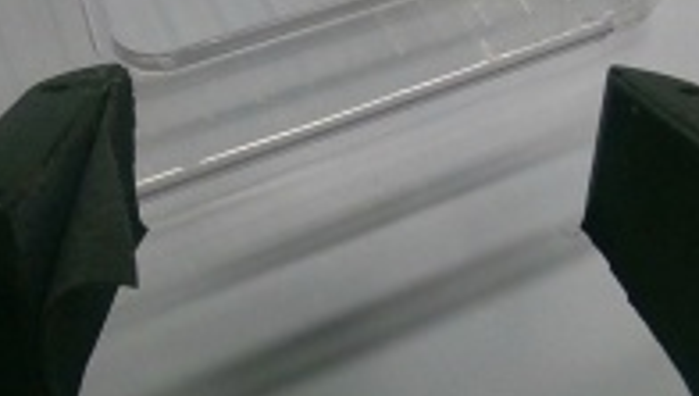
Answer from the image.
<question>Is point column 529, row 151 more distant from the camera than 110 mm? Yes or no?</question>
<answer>Yes</answer>
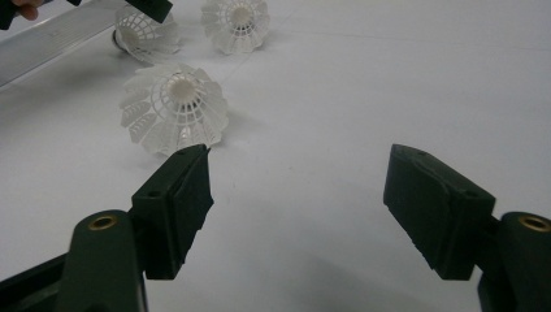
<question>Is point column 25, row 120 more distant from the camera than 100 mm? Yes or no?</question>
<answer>Yes</answer>
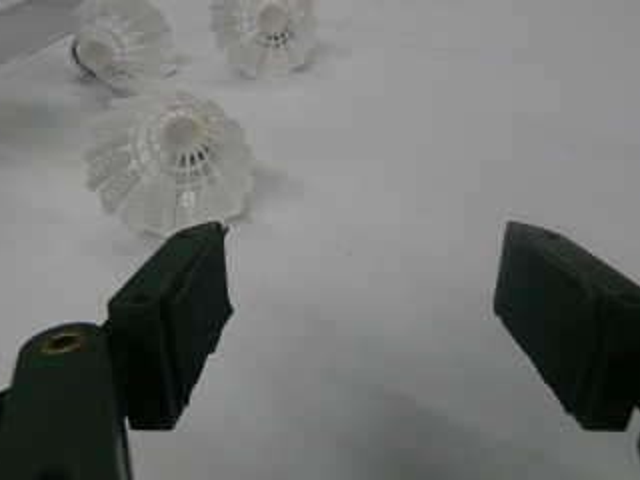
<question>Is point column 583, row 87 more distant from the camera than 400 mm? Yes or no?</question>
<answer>No</answer>
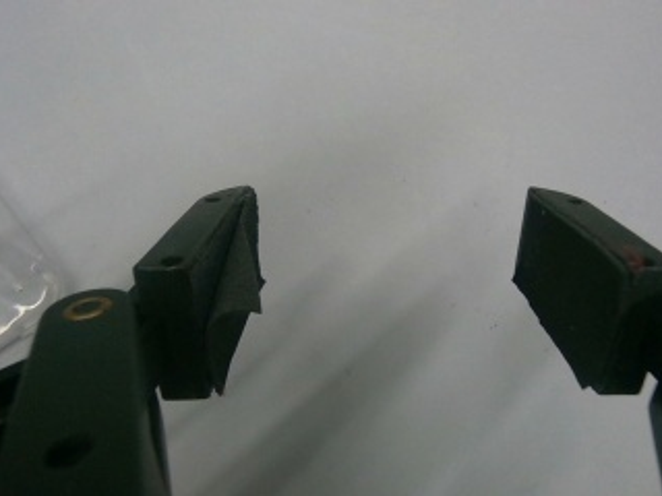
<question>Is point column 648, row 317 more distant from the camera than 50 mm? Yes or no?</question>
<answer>Yes</answer>
